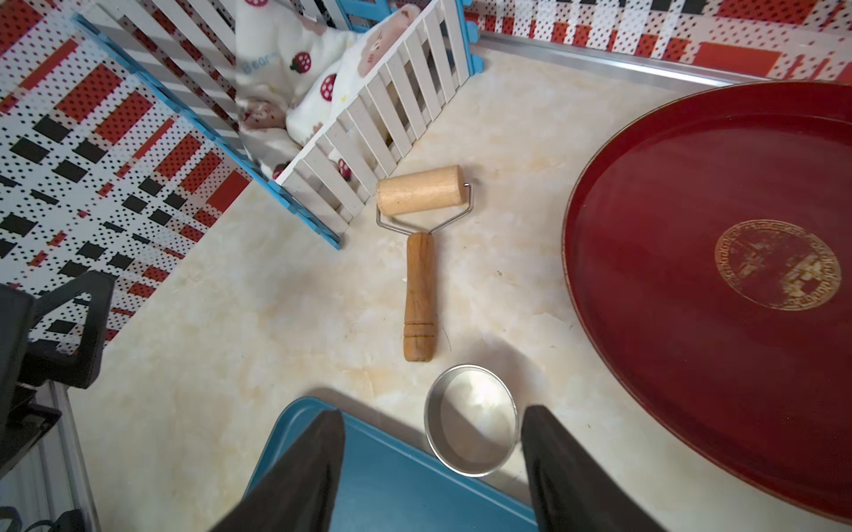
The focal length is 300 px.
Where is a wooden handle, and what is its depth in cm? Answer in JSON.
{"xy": [421, 320], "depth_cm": 27.6}
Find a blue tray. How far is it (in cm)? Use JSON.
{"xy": [397, 492], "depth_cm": 24.6}
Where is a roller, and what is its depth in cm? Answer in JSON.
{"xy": [433, 189], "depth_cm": 31.9}
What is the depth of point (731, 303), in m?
0.23
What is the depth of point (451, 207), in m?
0.34
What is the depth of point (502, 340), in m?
0.27
